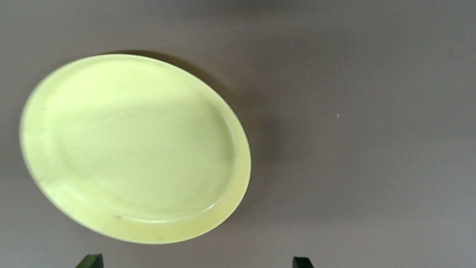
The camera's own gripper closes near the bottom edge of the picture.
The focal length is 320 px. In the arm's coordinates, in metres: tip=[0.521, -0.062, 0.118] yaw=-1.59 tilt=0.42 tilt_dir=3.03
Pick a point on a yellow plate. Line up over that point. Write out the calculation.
Yellow plate: pixel (133, 147)
Going straight down, the gripper lands at: (212, 143)
Error right in the image ≈ -0.067 m
Error up in the image ≈ -0.004 m
Image right, in the arm's axes = (cos(yaw), sin(yaw)) = (cos(-1.59), sin(-1.59)) = (-0.019, -1.000)
Image up, in the arm's axes = (-sin(yaw), cos(yaw)) = (1.000, -0.019)
Move = error right × image right + error up × image up = -0.067 × (-0.019, -1.000) + (-0.004) × (1.000, -0.019) = (-0.003, 0.067) m
Goal = tip + move = (0.521, -0.062) + (-0.003, 0.067) = (0.518, 0.005) m
Length of the move = √((-0.003)² + 0.067²) = 0.067 m
Lined up before moving (within 0.02 m)? 0.067 ≥ 0.02, so no
